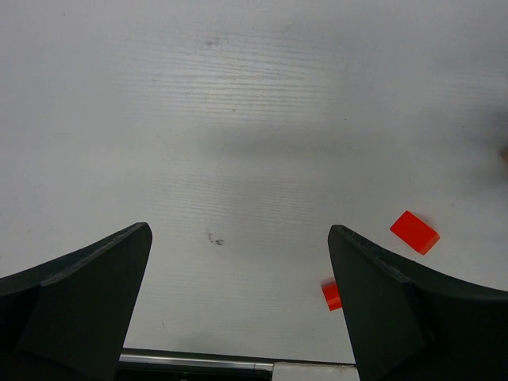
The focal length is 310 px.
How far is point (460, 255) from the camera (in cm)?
31.3
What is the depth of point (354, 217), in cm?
30.5
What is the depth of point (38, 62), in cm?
27.5
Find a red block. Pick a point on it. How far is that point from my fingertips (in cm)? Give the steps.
Where the fingertips would meet: pixel (239, 230), depth ≈ 14.9 cm
Red block: pixel (409, 228), depth ≈ 29.8 cm
Ahead = object depth - fingertip depth = 29.8 - 14.9 = 14.9 cm
Right of the fingertips ≈ 15.9 cm
Down from the fingertips ≈ 1.5 cm
Straight-line distance = sqrt(ahead^2 + right^2 + down^2) = sqrt(14.9^2 + 15.9^2 + 1.5^2) = 21.8 cm
